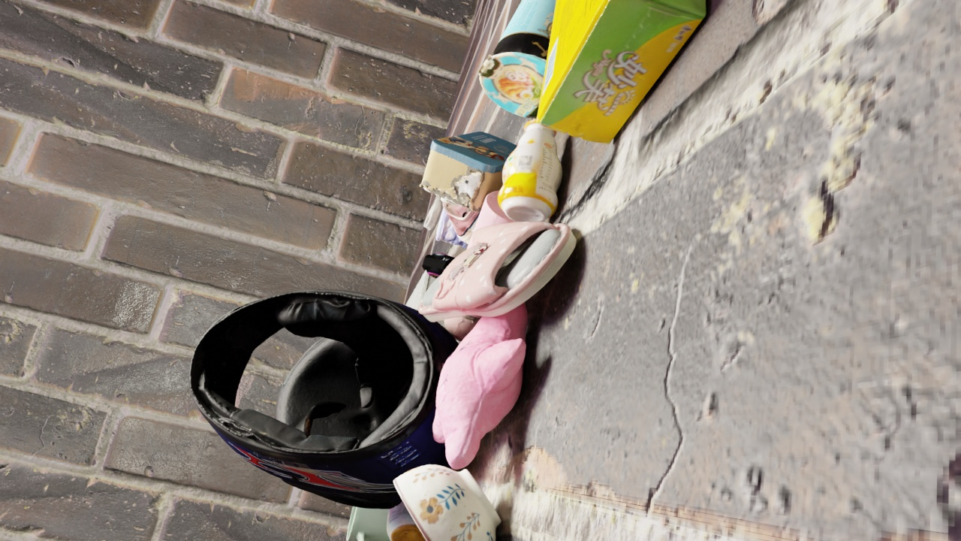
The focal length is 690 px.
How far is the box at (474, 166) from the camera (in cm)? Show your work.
Edges: (428, 154), (501, 182)
Physical span parallel to the image plane ≈ 9.8 cm
Span in the image = sqrt((501 - 428)^2 + (182 - 154)^2) = 78 px
Distance from the camera = focal length * physical span / span in the image = 690 * 9.8 / 78 = 86.7 cm
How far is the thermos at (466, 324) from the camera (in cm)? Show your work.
Edges: (496, 190), (447, 329)
Physical span parallel to the image plane ≈ 18.0 cm
Span in the image = sqrt((496 - 447)^2 + (329 - 190)^2) = 147 px
Distance from the camera = focal length * physical span / span in the image = 690 * 18.0 / 147 = 84.5 cm
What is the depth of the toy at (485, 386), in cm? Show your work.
Edges: (527, 312), (433, 438)
Physical span parallel to the image plane ≈ 15.5 cm
Span in the image = sqrt((527 - 433)^2 + (438 - 312)^2) = 157 px
Distance from the camera = focal length * physical span / span in the image = 690 * 15.5 / 157 = 68.1 cm
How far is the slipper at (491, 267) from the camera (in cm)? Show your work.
Edges: (418, 309), (577, 239)
Physical span parallel to the image plane ≈ 17.4 cm
Span in the image = sqrt((577 - 418)^2 + (309 - 239)^2) = 174 px
Distance from the camera = focal length * physical span / span in the image = 690 * 17.4 / 174 = 69.0 cm
